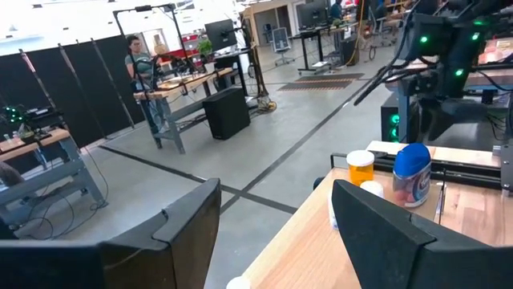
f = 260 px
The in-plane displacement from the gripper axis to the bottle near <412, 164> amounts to 21.3 cm to the right and 9.7 cm down.
